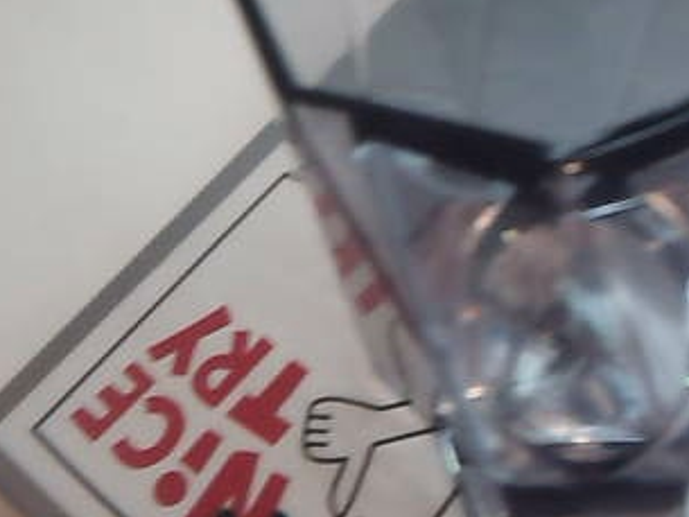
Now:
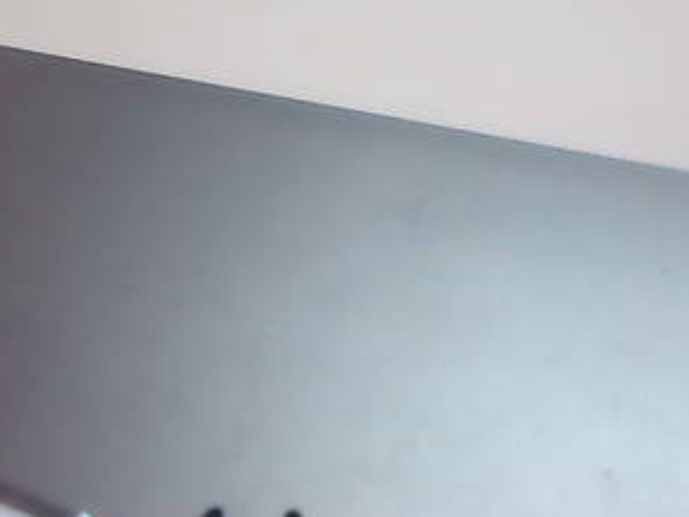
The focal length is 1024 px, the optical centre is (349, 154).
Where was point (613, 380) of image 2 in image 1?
out of view
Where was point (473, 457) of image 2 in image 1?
out of view
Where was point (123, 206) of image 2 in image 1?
out of view
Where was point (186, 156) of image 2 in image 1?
out of view
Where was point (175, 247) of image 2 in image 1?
out of view
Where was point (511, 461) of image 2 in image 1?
out of view
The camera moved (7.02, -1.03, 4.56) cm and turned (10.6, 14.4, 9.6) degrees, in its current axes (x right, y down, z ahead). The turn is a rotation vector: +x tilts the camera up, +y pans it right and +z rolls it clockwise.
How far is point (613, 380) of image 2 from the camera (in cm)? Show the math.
In image 1: out of view, so can't triangulate
Depth ~ 17.4 cm
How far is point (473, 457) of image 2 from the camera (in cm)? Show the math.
In image 1: out of view, so can't triangulate
Depth ~ 16.7 cm
